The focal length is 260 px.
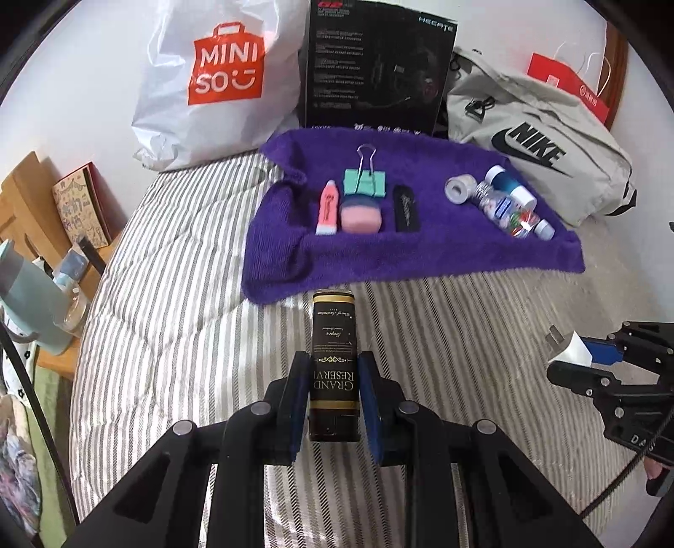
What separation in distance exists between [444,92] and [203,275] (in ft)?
1.491

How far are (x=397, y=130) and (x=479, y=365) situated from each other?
0.359 meters

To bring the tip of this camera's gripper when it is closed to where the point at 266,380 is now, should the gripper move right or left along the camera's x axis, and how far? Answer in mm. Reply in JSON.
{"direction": "left", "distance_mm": 41}

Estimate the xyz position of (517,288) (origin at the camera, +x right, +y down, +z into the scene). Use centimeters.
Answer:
(17.5, -0.4, 20.0)

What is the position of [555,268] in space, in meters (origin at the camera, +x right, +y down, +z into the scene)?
(0.260, -0.028, 0.219)

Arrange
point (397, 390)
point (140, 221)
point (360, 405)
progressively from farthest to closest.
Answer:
point (140, 221)
point (360, 405)
point (397, 390)

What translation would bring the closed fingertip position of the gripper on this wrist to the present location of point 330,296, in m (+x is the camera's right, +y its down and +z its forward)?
(-0.001, -0.033, 0.006)

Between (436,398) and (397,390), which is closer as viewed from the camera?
(397,390)

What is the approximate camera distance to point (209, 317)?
0.171m

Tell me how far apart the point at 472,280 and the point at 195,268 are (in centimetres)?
23.8

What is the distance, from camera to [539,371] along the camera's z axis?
0.507 feet

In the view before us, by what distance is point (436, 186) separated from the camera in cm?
27.5

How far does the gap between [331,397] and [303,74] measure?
1.236 ft

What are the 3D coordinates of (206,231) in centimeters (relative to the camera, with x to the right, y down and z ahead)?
(-12.1, -5.8, 22.0)

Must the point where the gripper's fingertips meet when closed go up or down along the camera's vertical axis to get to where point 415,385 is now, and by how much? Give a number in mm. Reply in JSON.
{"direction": "down", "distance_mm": 24}

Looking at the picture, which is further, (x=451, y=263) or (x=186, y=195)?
(x=186, y=195)

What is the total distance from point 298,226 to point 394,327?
9.7 cm

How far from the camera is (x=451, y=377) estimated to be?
0.506 feet

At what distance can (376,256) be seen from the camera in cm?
17.9

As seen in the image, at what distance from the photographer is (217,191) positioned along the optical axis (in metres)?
0.257

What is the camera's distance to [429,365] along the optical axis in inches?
6.28

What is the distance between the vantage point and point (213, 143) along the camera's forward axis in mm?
261

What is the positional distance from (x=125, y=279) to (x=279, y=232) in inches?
6.49

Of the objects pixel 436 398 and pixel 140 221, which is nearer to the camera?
pixel 436 398

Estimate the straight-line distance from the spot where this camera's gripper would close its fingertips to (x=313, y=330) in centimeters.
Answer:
1.9

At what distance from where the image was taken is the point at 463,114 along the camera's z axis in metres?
0.305

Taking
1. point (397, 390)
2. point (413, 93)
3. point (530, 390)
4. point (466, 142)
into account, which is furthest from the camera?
point (466, 142)
